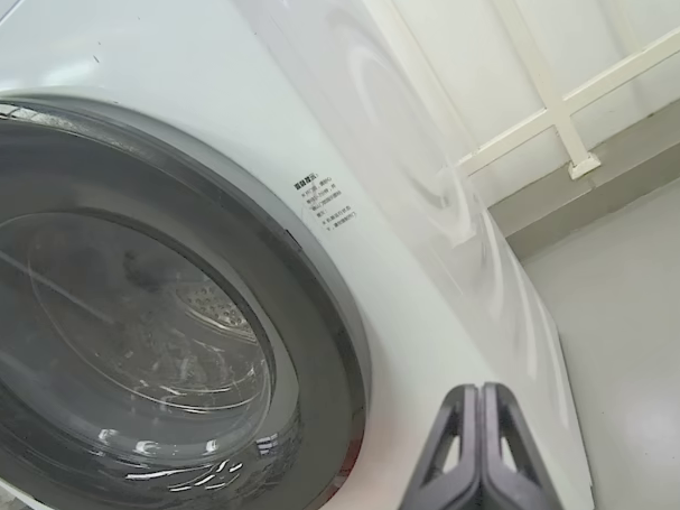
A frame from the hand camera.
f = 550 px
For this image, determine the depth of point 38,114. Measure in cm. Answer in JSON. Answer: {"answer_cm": 44.0}
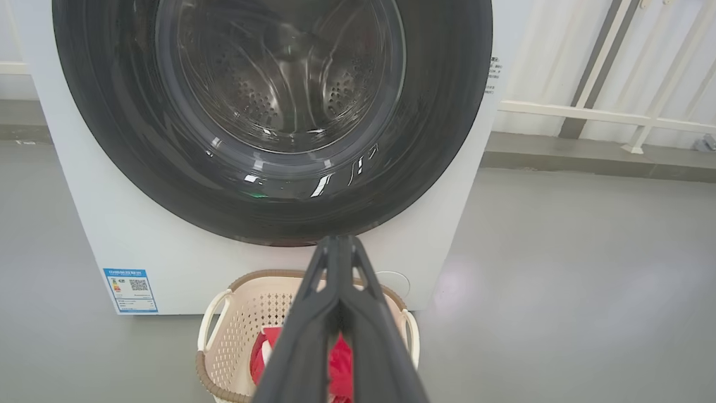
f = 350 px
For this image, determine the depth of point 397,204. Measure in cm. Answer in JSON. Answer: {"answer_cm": 49.2}
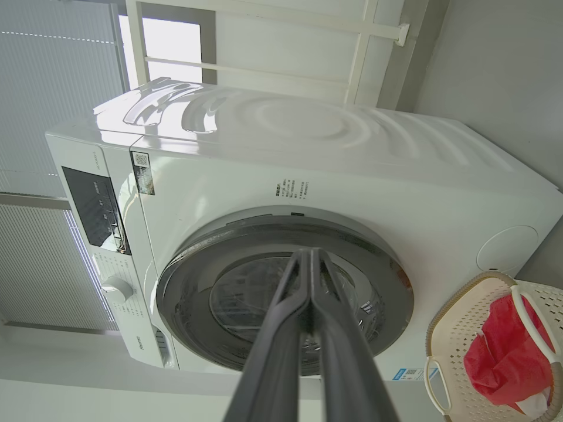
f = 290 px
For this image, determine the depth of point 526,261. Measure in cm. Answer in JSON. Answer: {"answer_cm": 46.5}
